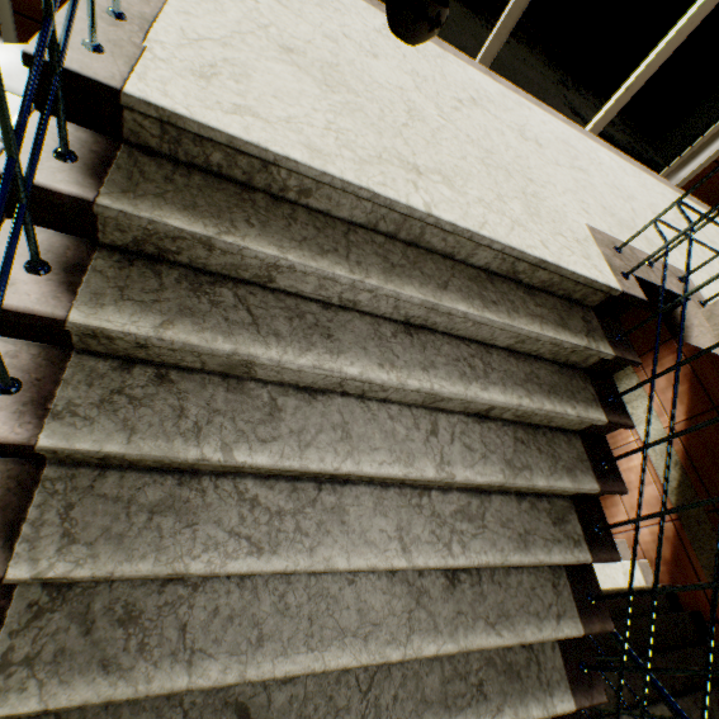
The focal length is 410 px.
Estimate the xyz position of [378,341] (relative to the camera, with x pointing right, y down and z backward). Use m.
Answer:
(0.08, -0.07, -1.60)

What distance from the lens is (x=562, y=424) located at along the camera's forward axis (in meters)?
2.03

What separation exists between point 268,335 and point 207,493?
57 centimetres

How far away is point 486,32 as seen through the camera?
3238mm

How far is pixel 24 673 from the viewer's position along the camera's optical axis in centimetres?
113

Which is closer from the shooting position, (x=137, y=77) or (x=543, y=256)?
(x=137, y=77)

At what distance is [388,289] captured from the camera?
1522 mm

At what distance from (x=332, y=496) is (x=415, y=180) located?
1324 millimetres

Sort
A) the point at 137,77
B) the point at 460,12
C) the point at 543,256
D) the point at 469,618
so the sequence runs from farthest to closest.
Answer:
1. the point at 460,12
2. the point at 543,256
3. the point at 469,618
4. the point at 137,77

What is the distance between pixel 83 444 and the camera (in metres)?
1.15

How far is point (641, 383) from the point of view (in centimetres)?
198

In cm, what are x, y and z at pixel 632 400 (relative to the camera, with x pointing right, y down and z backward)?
(367, 55, -530)

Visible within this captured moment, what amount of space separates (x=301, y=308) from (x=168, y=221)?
506 mm

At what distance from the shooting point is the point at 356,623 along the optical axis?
152 cm

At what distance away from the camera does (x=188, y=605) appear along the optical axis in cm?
135

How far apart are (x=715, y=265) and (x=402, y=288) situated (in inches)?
129

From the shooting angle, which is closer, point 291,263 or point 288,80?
point 291,263

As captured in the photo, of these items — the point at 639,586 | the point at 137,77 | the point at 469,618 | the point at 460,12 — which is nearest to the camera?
the point at 137,77

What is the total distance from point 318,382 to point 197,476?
0.52 metres

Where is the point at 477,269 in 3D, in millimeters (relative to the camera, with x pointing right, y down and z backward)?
(555, -421, -1875)

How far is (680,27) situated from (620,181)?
4.35 ft

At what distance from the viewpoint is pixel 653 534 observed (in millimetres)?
4802

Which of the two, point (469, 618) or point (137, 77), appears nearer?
point (137, 77)
